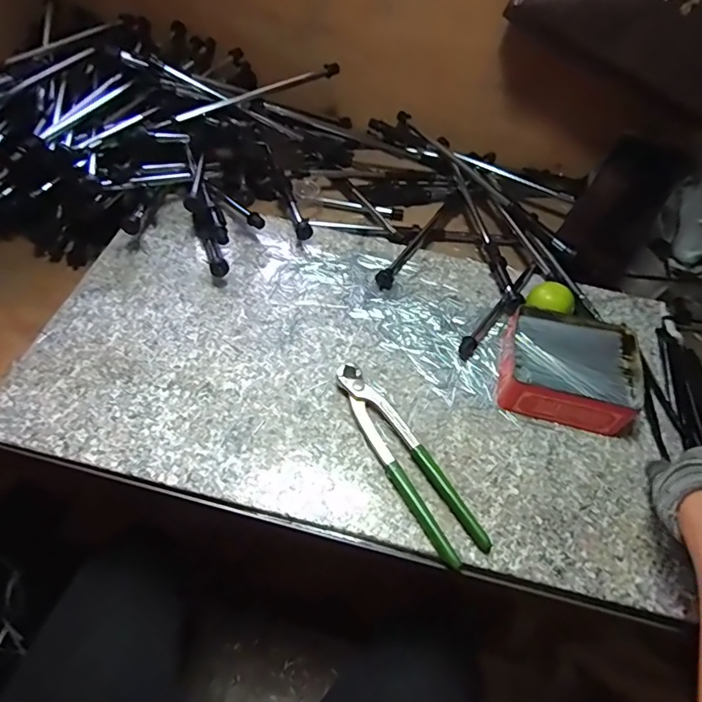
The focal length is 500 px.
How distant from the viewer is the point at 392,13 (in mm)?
666

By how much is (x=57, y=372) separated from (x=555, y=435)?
19.07 inches

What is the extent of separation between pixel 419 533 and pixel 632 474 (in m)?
0.213

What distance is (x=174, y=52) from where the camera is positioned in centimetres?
72.7

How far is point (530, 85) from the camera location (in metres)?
0.695

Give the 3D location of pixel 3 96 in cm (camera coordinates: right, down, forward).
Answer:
(-41.2, -30.2, 59.1)

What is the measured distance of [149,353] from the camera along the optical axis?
0.502m

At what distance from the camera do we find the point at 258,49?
73.0cm

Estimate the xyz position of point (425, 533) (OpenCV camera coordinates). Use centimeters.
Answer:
(6.1, 15.1, 41.1)

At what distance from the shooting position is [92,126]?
58.8cm

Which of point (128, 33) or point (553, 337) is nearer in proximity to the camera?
point (553, 337)

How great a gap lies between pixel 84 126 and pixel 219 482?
44.9 cm

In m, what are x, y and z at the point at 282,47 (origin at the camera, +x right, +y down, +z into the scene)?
(-0.100, -0.442, 0.725)

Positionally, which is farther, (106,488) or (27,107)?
(106,488)

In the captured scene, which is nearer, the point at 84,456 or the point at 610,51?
the point at 84,456

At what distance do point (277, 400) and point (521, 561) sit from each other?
254 mm

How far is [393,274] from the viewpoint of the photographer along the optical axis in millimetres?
580

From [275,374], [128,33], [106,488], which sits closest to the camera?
[275,374]

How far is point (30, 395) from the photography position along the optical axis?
466 millimetres

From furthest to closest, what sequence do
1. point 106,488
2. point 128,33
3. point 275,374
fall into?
point 106,488
point 128,33
point 275,374

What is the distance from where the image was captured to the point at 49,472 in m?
1.061

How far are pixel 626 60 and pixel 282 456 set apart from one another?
53.4cm

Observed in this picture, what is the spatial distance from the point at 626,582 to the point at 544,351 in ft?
0.687
